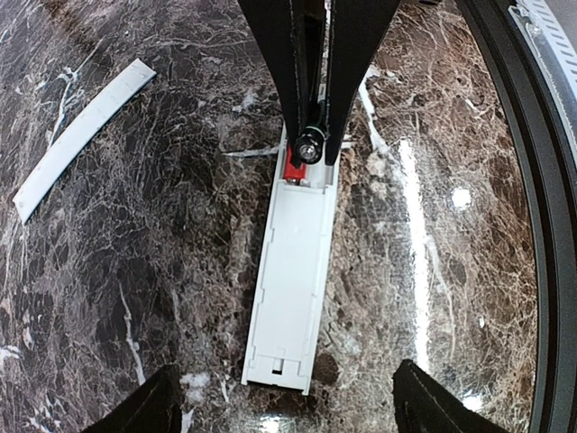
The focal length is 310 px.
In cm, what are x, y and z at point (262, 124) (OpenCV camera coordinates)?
(-1.1, -5.3, 17.3)

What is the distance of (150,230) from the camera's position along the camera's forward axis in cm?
16.4

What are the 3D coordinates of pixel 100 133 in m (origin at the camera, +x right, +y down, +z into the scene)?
(-0.126, -0.059, 0.186)

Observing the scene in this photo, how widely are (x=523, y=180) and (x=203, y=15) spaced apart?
258 mm

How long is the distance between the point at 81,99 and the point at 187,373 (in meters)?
0.21

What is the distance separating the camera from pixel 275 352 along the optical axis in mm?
121

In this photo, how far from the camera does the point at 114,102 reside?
7.38 inches

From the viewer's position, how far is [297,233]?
13.3cm

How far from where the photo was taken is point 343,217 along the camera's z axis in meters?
0.15

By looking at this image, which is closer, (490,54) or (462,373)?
(462,373)

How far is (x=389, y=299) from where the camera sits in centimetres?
14.3

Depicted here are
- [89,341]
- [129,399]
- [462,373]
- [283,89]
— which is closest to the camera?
[129,399]

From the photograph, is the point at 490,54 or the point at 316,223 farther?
the point at 490,54

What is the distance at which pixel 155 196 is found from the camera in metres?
0.17

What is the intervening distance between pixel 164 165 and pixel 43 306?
0.424 ft

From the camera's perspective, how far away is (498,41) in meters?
0.17

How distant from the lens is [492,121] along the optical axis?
16.0 cm

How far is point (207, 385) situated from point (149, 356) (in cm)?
3.6

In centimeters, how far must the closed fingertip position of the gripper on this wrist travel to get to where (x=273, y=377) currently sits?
3.0

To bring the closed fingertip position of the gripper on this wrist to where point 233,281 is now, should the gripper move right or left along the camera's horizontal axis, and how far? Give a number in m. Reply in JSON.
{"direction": "left", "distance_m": 0.026}

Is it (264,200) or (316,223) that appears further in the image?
(264,200)

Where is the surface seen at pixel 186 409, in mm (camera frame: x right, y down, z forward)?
(-51, 102, 139)

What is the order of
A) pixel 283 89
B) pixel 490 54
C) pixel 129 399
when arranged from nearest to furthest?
pixel 129 399
pixel 283 89
pixel 490 54

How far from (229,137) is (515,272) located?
0.18 meters

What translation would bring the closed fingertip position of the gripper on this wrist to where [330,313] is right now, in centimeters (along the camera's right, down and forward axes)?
(2.2, -0.7, 5.2)

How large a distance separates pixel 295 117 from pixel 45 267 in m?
0.19

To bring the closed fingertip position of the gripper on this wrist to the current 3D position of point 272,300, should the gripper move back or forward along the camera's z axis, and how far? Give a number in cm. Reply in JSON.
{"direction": "forward", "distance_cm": 3.4}
